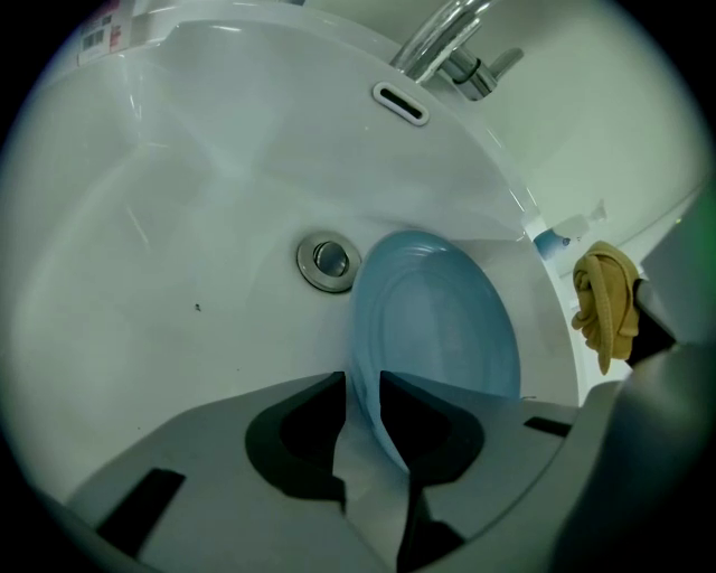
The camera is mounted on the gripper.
Would you say the spot at [257, 343] or the spot at [241, 175] is farther from the camera? Answer in a sentence.
Of the pair the spot at [257, 343] and the spot at [241, 175], the one farther out is the spot at [241, 175].
Would you say the spot at [304, 138] or the spot at [435, 202] is farther from the camera? Answer in a sentence.
Of the pair the spot at [304, 138] and the spot at [435, 202], the one farther out is the spot at [435, 202].
Would you say the spot at [477, 213] or the spot at [263, 383] is farther from the camera? Answer in a sentence.
Of the pair the spot at [477, 213] and the spot at [263, 383], the one farther out is the spot at [477, 213].
Distance of the spot at [425, 214] from camera < 10 inches?
Yes.
how far is the spot at [241, 175] from the spot at [435, 202] in real life
Measure in inches. Answer in a sentence.
Measured in 3D, the distance from the spot at [435, 202] to the spot at [241, 175] is 8.1 inches.
